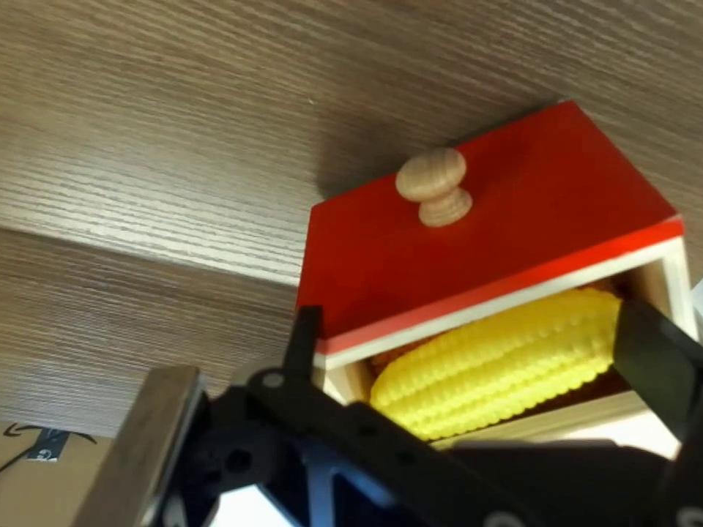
distance camera the drawer seen at (493,228)
=> 15.8 cm
What is the depth value of the spot at (21,389)?
=> 32.9 cm
please estimate depth for the spot at (573,249)
=> 13.6 cm
